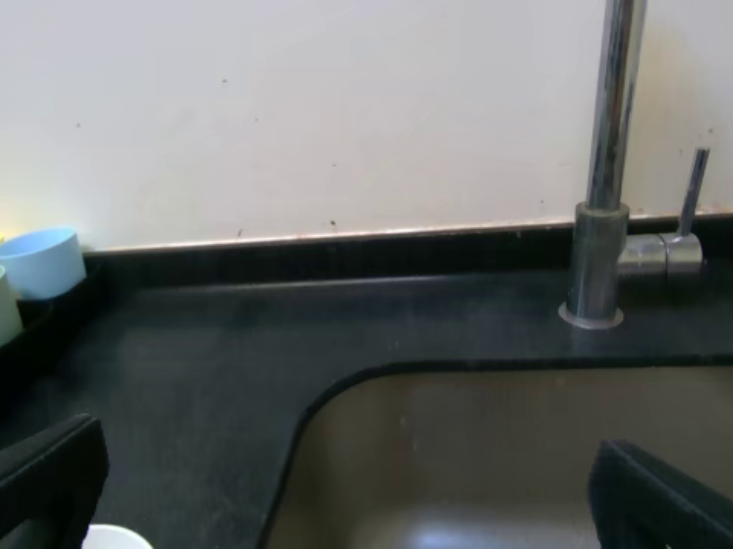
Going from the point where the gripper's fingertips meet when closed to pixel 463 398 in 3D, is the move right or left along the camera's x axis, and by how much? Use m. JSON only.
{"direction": "right", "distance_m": 0.078}

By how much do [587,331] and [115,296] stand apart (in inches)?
18.46

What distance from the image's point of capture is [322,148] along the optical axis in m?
0.472

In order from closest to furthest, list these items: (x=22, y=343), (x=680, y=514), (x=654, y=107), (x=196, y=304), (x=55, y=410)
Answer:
(x=680, y=514) < (x=55, y=410) < (x=22, y=343) < (x=654, y=107) < (x=196, y=304)

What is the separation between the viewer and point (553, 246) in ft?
1.562

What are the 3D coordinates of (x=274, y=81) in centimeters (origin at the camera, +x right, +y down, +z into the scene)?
(-8.4, -17.5, 45.0)

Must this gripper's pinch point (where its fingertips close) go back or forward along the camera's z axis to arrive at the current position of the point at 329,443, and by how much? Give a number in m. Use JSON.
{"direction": "forward", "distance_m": 0.257}

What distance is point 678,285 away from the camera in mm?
444

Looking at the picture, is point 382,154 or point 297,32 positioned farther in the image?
point 382,154

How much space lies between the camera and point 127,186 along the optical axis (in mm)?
505

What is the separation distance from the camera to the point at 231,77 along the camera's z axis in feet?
1.480

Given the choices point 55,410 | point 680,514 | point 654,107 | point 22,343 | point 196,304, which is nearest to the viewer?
point 680,514

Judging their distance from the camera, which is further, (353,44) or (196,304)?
(196,304)

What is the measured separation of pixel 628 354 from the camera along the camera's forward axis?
367mm

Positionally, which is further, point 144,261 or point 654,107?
point 144,261

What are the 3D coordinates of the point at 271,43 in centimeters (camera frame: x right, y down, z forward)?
(-8.4, -20.3, 43.7)

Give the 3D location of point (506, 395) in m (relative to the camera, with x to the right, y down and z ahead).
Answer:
(0.105, 0.092, 0.382)

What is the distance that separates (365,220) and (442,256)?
8.3 cm

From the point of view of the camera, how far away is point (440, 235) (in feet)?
1.586

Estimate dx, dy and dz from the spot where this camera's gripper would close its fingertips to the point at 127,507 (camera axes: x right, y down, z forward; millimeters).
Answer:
(-137, 106, 187)

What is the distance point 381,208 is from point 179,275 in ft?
0.746

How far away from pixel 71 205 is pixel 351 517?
1.392 feet

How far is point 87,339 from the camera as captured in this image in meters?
0.461

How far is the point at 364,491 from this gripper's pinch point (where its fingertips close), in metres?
0.319

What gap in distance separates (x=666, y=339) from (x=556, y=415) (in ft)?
0.322

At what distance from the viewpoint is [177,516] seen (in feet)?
0.909

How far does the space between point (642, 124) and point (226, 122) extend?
374 millimetres
